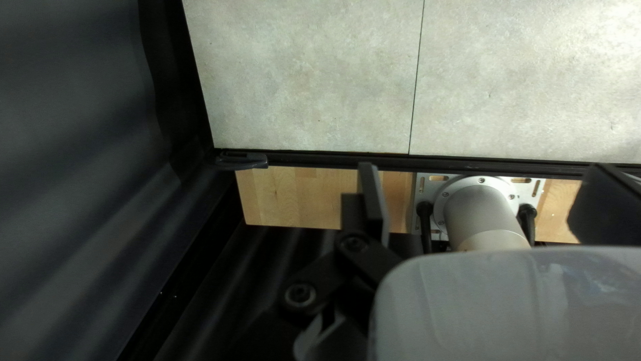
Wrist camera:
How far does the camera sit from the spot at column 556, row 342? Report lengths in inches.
Approx. 2.4 in.
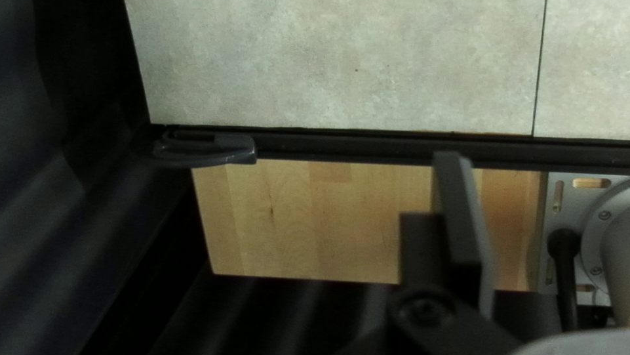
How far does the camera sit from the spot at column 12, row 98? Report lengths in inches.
Approx. 25.9 in.
